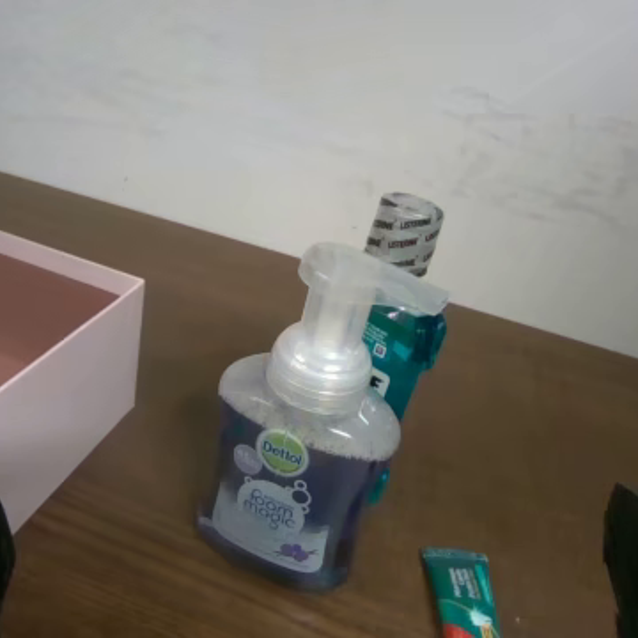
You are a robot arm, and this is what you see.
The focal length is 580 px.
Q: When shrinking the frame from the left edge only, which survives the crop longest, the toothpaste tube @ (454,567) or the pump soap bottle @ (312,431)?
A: the toothpaste tube
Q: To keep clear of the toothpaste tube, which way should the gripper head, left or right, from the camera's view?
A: left
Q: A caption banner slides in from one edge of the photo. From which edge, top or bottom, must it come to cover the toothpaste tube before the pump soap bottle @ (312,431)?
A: bottom
